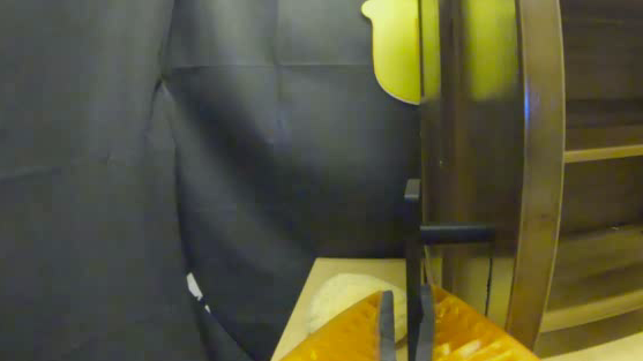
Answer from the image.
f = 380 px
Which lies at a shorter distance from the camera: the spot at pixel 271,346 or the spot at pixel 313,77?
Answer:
The spot at pixel 313,77.
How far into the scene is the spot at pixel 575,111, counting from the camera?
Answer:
64.2 centimetres.
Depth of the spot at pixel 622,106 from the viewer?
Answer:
61.5 centimetres.
